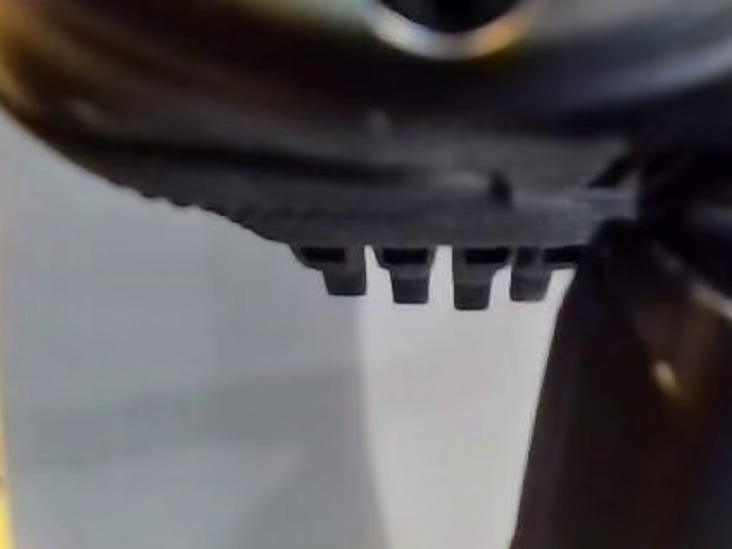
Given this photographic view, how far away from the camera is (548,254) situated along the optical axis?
8.7 cm

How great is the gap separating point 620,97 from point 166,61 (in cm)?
4.1

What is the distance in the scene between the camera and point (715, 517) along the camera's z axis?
40 mm

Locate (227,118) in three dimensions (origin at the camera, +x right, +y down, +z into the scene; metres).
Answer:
(-0.013, -0.015, 0.056)

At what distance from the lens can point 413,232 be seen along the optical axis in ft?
0.253

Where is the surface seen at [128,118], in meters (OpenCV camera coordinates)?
(-0.022, -0.015, 0.056)

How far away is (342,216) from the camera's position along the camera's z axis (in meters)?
0.071

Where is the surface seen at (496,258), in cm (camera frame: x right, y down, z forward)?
(2.6, -0.3, 10.1)

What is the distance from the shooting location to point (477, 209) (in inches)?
2.49

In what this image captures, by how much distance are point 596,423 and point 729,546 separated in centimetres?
1.8

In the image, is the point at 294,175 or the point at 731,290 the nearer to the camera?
the point at 731,290

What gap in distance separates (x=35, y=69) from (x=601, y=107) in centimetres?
5.0

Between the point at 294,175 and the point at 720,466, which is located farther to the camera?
the point at 294,175

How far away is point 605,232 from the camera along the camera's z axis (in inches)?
2.24

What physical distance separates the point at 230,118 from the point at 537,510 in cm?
6.0

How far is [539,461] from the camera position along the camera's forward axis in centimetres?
6.5

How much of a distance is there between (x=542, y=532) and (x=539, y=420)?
0.015 m

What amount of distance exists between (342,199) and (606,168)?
0.100 ft

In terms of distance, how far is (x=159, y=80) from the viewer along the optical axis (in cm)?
5.4

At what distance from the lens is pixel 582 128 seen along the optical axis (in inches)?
1.91
